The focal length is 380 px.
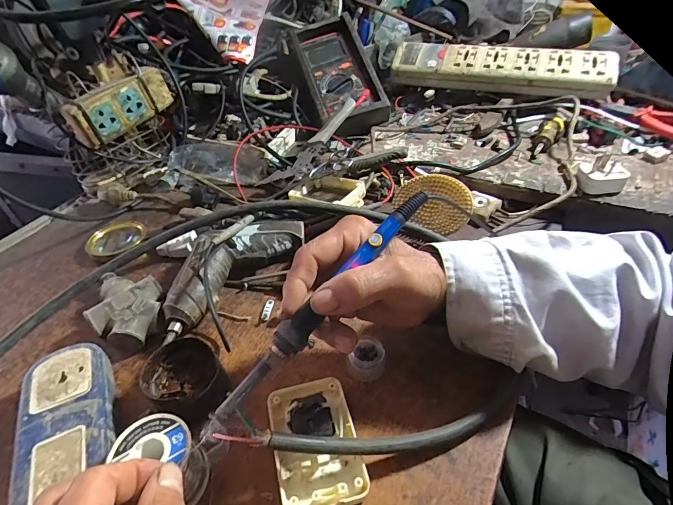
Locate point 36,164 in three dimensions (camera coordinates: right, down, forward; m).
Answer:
(-0.627, -0.185, 0.794)

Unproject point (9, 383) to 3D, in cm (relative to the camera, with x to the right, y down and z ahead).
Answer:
(-29.3, 11.7, 34.0)

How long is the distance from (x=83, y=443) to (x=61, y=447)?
16mm

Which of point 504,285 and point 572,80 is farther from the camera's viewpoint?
point 572,80

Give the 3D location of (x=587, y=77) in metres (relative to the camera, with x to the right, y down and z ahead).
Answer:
(0.374, -0.261, 0.566)

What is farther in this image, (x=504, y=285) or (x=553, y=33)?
(x=553, y=33)

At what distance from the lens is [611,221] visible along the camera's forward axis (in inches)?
17.57

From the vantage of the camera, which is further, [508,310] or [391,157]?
[391,157]

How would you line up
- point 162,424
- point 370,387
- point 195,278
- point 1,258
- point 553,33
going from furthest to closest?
point 553,33 → point 1,258 → point 195,278 → point 370,387 → point 162,424

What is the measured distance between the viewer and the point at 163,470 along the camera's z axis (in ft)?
0.690

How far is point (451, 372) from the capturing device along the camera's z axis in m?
0.331

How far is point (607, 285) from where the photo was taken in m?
0.311

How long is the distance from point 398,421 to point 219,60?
0.605 m

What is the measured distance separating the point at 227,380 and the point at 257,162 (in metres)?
0.346

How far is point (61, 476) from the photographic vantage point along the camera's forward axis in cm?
25.1

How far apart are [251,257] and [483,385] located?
0.258 metres

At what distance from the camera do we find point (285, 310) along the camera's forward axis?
0.809 ft

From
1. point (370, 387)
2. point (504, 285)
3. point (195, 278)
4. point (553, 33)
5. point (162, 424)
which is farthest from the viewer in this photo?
point (553, 33)

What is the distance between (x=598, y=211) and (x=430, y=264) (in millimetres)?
301

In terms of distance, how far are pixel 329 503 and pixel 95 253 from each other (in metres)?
0.377

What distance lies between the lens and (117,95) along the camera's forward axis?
0.485 m

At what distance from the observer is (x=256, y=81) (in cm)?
64.0

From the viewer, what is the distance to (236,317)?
382mm
